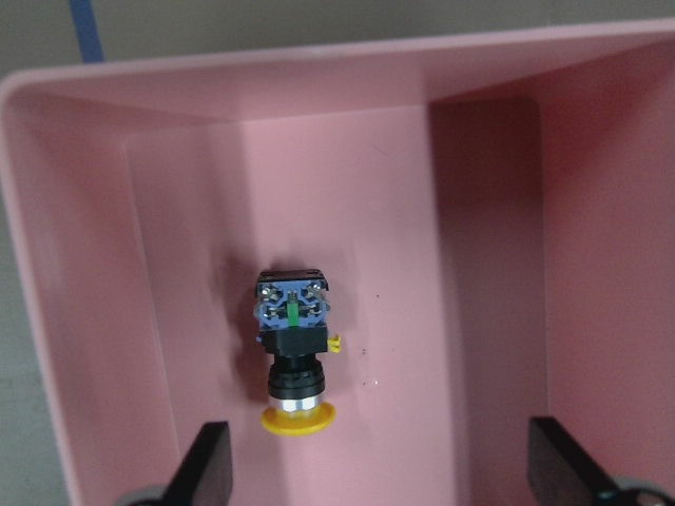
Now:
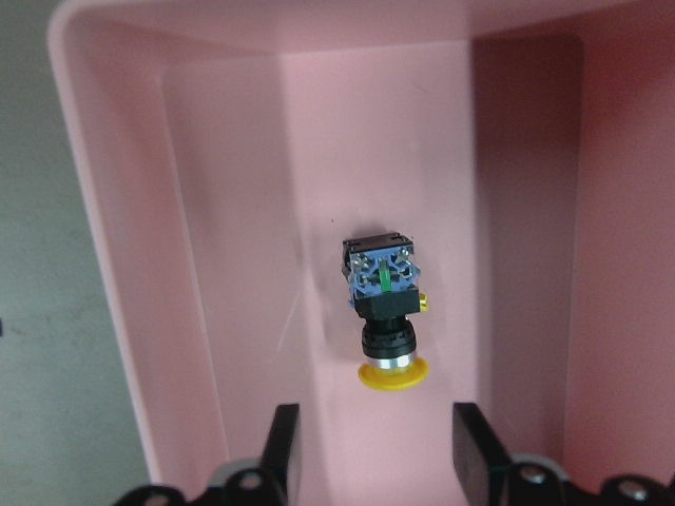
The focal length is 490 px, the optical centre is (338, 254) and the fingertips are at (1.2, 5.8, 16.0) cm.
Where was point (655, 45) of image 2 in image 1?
[607, 104]
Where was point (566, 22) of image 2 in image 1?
[522, 84]
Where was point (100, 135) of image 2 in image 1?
[40, 198]
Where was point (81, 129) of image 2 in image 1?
[17, 193]
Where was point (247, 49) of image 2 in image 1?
[206, 117]
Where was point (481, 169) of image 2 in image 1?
[443, 226]
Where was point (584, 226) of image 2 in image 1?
[553, 282]
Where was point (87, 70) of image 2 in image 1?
[28, 140]
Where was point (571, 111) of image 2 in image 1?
[532, 168]
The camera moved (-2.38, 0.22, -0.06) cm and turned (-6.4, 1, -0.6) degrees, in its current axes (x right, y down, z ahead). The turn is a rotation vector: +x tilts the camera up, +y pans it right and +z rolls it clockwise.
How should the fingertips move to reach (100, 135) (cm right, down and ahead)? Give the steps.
In image 1: (40, 198)
Lens distortion: small
Corrected for the turn = (40, 198) rotated by (6.4, -1, 0.6) degrees = (23, 137)
Parallax in x = 23 - 100 = -77 px
Pixels from centre = 23 - 338 = -315 px
Depth = (focal length × move right - pixels from centre × move ahead) / parallax = (490 × (-2.38) - (-315) × (-0.06)) / (-77) = (-1166.2 - 18.9) / (-77) = -1185.1 / (-77) = 15.4 cm
Right of the camera = (x - centre x) × depth / focal length = (100 - 338) × 15.4 / 490 = -7.5 cm
Down from the camera = (y - centre y) × depth / focal length = (135 - 254) × 15.4 / 490 = -3.7 cm
From the fingertips = (right, down, depth) - fingertips = (-7.5, -3.7, 15.4) - (1.2, 5.8, 16.0) = (-8.7, -9.5, -0.6) cm
If I closed now, would that point be between the fingertips? no
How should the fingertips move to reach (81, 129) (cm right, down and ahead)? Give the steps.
In image 1: (17, 193)
Lens distortion: small
Corrected for the turn = (17, 193) rotated by (6.4, -1, 0.6) degrees = (-1, 132)
Parallax in x = -1 - 81 = -82 px
Pixels from centre = -1 - 338 = -339 px
Depth = (focal length × move right - pixels from centre × move ahead) / parallax = (490 × (-2.38) - (-339) × (-0.06)) / (-82) = (-1166.2 - 20.34) / (-82) = -1186.54 / (-82) = 14.5 cm
Right of the camera = (x - centre x) × depth / focal length = (81 - 338) × 14.5 / 490 = -7.6 cm
Down from the camera = (y - centre y) × depth / focal length = (129 - 254) × 14.5 / 490 = -3.7 cm
From the fingertips = (right, down, depth) - fingertips = (-7.6, -3.7, 14.5) - (1.2, 5.8, 16.0) = (-8.8, -9.5, -1.5) cm
If I closed now, would that point be between the fingertips? no
